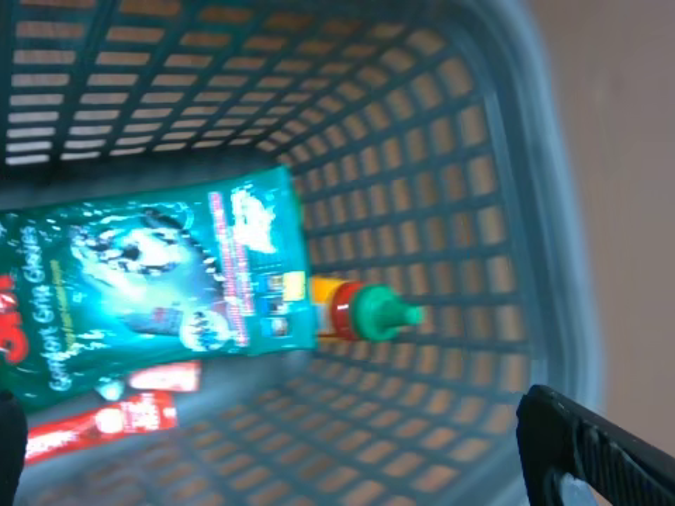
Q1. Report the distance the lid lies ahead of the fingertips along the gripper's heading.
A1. Moving straight along its axis, the tool tip reaches the level of the lid after 0.194 meters.

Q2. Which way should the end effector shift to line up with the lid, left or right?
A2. Measured against the claw, the lid lies right.

